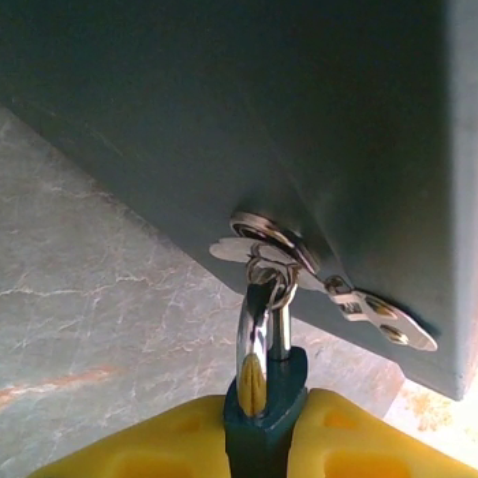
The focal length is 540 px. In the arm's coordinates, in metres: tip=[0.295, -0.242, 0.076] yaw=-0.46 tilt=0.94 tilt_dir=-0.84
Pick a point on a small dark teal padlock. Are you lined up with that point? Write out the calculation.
Small dark teal padlock: pixel (262, 409)
Where the gripper would land if lowered straight down: (36, 261)
Gap right in the picture ≈ -0.005 m (measured parallel to the ground, though from here the point appears right of the landing spot)
Gap up in the picture ≈ 0.017 m (measured parallel to the ground, though from here the point appears below the landing spot)
Picture right, in the arm's axes = (cos(yaw), sin(yaw)) = (cos(-0.46), sin(-0.46)) = (0.896, -0.444)
Picture up, in the arm's axes = (-sin(yaw), cos(yaw)) = (0.444, 0.896)
Move = gap right * picture right + gap up * picture up = -0.005 * (0.896, -0.444) + 0.017 * (0.444, 0.896) = (0.003, 0.017) m
Target = tip + move = (0.295, -0.242) + (0.003, 0.017) = (0.298, -0.225) m
Distance to move = sqrt(0.003^2 + 0.017^2) = 0.017 m
Lined up (within 0.02 m)? 0.017 < 0.02, so yes
